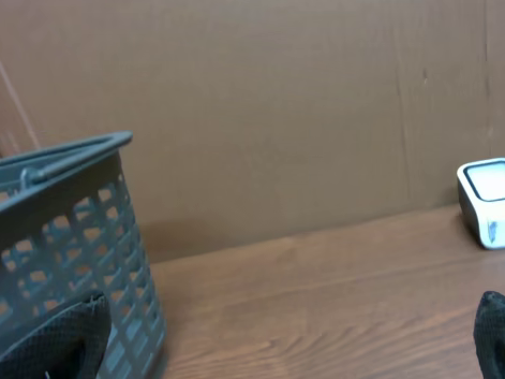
Laterally, the basket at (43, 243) lies away from the gripper tips by 182 mm to the left.
For the fingertips to be even with the basket, the arm must advance 140 mm.
